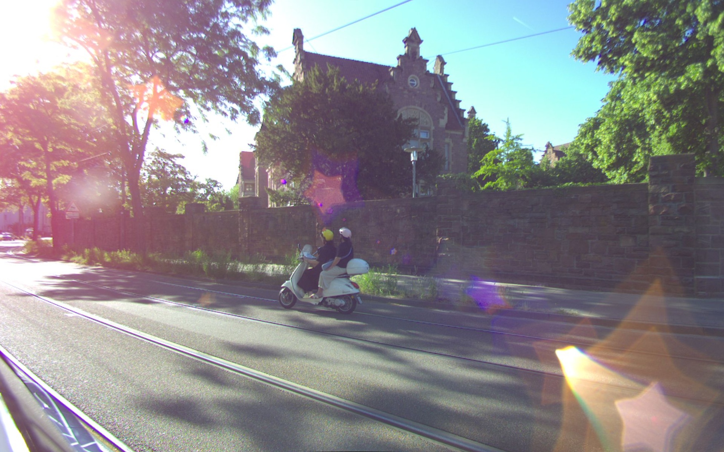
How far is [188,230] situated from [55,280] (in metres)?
7.41

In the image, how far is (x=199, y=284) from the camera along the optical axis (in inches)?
444

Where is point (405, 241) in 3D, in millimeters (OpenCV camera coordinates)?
(1484, 496, 11430)

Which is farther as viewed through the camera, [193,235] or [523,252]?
[193,235]

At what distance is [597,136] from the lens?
1663 cm

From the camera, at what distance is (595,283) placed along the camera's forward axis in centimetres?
827

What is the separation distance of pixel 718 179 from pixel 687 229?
1.06 meters

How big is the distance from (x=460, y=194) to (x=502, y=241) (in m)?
1.65

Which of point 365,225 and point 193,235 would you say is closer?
point 365,225

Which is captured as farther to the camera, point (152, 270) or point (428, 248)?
point (152, 270)

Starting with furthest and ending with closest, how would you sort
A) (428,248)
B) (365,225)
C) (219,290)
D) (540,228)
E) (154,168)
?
(154,168), (365,225), (428,248), (219,290), (540,228)

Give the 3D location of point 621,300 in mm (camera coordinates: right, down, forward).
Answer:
(5179, 1439, 7333)

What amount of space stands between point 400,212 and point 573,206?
463 centimetres

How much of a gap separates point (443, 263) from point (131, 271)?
1227cm

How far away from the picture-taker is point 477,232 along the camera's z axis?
10.0 meters

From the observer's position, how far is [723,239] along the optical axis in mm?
7193

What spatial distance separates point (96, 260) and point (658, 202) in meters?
21.7

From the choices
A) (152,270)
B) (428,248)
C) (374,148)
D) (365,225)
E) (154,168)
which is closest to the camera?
(428,248)

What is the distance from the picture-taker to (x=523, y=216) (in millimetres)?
9281

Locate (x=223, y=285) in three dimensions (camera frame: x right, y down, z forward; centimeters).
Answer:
(-389, 172, 1101)

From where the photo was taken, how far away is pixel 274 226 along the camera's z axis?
1527 cm

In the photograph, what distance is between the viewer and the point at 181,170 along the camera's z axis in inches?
1744

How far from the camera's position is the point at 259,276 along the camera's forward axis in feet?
35.2
